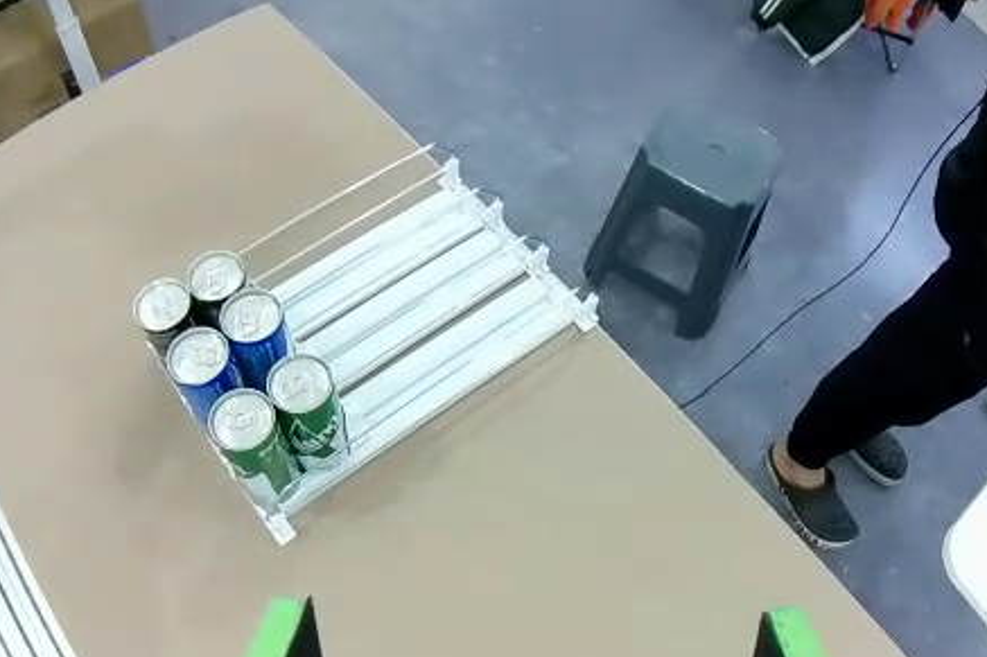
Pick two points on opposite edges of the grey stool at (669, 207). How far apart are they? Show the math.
True size ≈ 29.5 cm
Edge pixels: (622, 184), (750, 246)
Size in pixels = √((750 − 622)² + (246 − 184)²) = 142 px
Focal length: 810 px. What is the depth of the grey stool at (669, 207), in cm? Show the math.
Depth = focal length × true size / size in pixels = 810 × 29.5 / 142 = 168.3 cm
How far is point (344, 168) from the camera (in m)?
0.882
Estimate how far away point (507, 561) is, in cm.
70.2
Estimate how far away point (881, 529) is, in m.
1.713
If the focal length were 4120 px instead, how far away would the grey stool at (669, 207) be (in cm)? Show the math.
Depth = focal length × true size / size in pixels = 4120 × 29.5 / 142 = 855.9 cm
